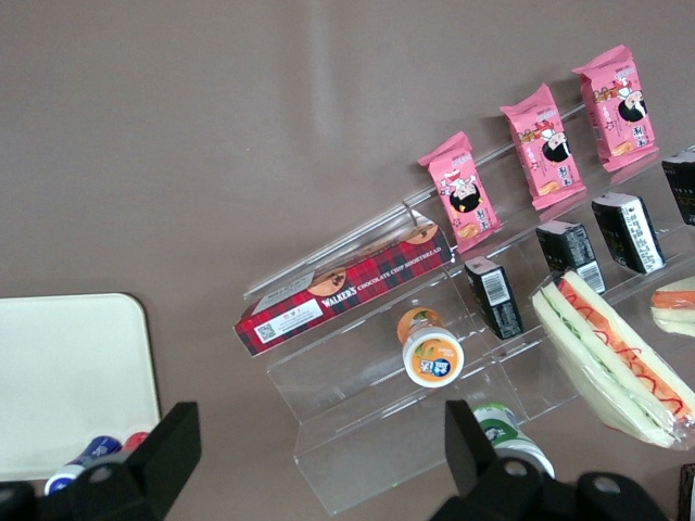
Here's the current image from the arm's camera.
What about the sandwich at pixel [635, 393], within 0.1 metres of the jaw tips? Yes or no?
no
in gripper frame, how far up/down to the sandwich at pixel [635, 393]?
down 0.070 metres
